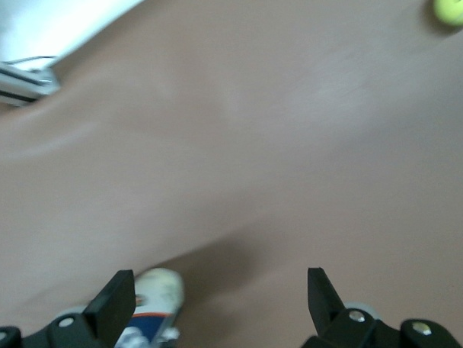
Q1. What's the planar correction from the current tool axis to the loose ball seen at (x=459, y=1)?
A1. right by 29.0 centimeters; up by 24.2 centimeters

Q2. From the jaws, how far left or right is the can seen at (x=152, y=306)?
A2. left by 9.1 centimeters

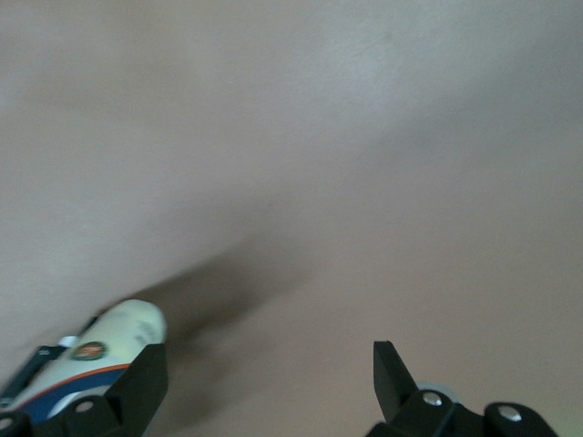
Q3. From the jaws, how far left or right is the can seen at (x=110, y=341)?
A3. left by 15.4 centimeters

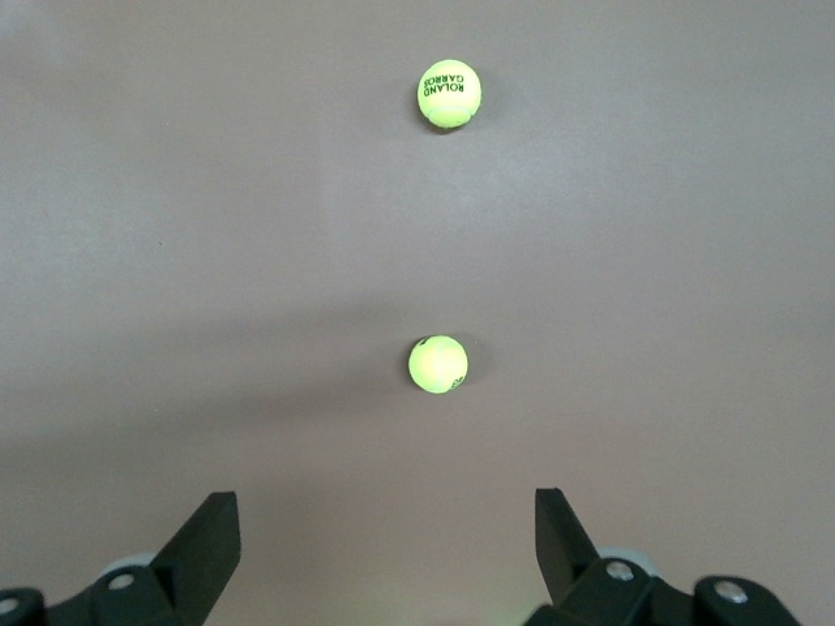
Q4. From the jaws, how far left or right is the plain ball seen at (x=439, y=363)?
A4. right by 3.6 centimeters

